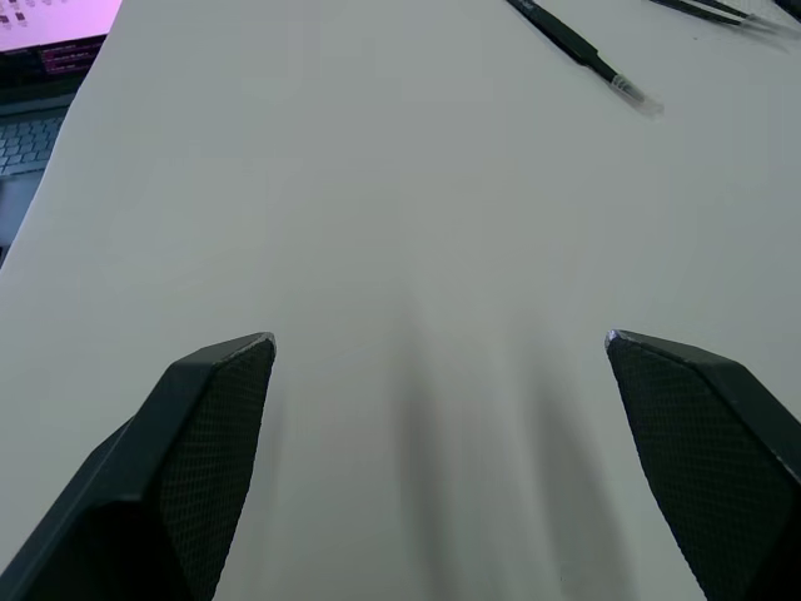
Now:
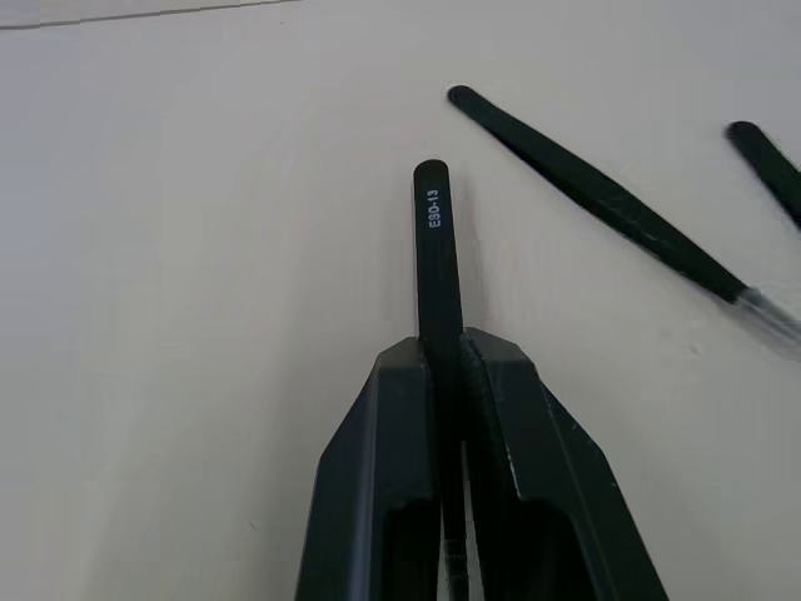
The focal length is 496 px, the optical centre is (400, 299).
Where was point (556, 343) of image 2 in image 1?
[660, 35]
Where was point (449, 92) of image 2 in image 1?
out of view
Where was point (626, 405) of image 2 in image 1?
[699, 50]
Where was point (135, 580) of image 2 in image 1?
[495, 124]
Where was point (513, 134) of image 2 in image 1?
out of view
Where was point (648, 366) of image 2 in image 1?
[706, 38]
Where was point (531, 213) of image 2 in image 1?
out of view
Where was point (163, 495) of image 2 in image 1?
[491, 101]
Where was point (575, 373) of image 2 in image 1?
[672, 43]
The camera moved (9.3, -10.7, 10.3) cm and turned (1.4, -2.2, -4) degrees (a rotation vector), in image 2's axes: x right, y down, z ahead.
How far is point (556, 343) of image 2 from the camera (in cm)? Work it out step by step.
Match in image 1: (660, 35)
Lens distortion: small
Corrected for the turn = (660, 35) rotated by (-1.4, 2.2, 4) degrees = (699, 64)
Disparity in y = 64 - 343 = -279 px
Pixels from centre = 64 - 299 = -235 px
Depth = (focal length * move down - pixels from centre * move ahead) / disparity = (496 * (-10.7) - (-235) * 10.3) / (-279) = (-5307.2 - (-2420.5)) / (-279) = -2886.7 / (-279) = 10.3 cm
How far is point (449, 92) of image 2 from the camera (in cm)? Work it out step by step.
Match in image 1: out of view, so can't triangulate
Depth by eye ~ 14.9 cm
